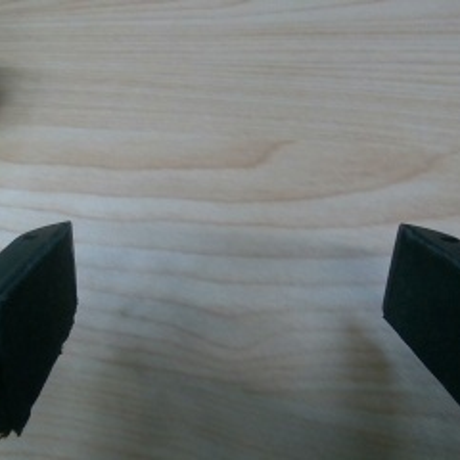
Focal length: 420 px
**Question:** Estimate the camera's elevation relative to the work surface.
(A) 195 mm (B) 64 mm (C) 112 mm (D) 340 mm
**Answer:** (C) 112 mm

